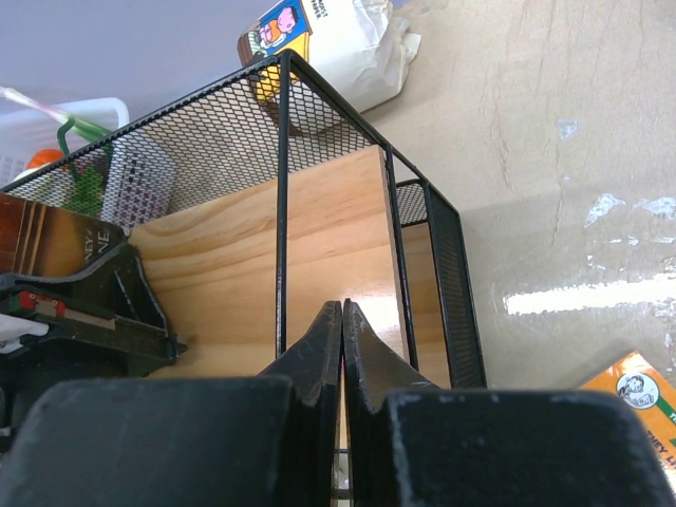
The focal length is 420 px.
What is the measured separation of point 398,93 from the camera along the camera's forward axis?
1.280ft

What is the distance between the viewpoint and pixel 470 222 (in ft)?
1.170

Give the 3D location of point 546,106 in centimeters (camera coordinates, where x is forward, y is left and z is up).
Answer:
(34.0, -16.5, 12.7)

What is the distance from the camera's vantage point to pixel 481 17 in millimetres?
378

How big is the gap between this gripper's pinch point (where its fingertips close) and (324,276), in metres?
0.072

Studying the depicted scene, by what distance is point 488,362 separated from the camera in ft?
1.094

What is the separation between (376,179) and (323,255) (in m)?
0.049

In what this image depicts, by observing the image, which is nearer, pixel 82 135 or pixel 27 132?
pixel 82 135

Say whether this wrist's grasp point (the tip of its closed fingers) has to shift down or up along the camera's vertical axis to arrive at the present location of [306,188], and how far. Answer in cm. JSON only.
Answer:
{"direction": "up", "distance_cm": 5.8}

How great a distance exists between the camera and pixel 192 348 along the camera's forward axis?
0.260 metres

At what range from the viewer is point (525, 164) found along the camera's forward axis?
0.342 m

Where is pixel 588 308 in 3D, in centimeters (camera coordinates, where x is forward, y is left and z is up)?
(30.6, -18.0, -3.6)

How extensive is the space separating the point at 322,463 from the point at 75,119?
0.574 meters

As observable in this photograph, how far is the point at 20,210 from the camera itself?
0.236m

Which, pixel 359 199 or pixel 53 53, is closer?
pixel 359 199

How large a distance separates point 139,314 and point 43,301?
0.302 feet

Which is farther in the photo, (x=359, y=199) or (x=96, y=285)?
(x=96, y=285)

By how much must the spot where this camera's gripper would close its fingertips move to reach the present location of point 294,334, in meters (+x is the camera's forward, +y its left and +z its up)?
(0.075, 0.027, -0.022)

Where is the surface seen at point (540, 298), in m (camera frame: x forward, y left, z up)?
(0.322, -0.151, -0.030)

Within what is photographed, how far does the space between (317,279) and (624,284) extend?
23.0cm

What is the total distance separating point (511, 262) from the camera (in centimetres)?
33.6

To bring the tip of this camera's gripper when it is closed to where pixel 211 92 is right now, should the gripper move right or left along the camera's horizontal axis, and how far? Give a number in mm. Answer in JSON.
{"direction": "left", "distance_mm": 54}

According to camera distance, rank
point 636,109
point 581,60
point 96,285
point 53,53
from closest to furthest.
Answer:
point 96,285, point 636,109, point 581,60, point 53,53

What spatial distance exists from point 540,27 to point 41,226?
40.6 cm

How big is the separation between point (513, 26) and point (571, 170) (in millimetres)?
144

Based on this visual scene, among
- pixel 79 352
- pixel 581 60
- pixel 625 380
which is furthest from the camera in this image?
pixel 581 60

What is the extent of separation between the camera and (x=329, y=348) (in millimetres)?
97
